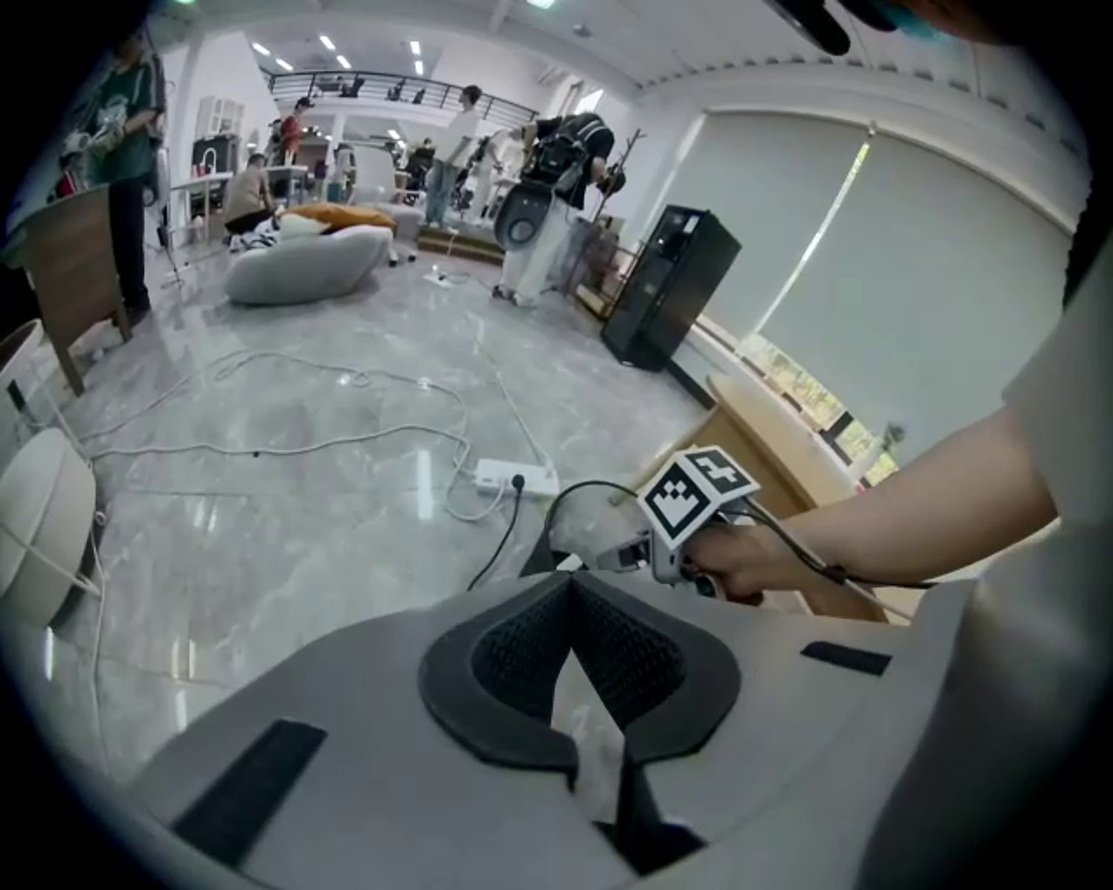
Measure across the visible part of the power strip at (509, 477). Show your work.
Actual size ≈ 21.8 cm
Endpoints: (475, 475), (556, 481)
Size in the image = √((556 - 475)² + (481 - 475)²) = 81 px
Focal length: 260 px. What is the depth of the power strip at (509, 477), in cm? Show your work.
Distance from the camera = focal length × actual size / size in the image = 260 × 21.8 / 81 = 70.0 cm
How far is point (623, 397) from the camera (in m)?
1.335
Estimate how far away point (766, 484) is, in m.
0.424
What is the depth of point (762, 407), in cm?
58.5
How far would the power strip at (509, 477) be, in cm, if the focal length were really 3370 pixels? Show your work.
Distance from the camera = focal length × actual size / size in the image = 3370 × 21.8 / 81 = 907.0 cm
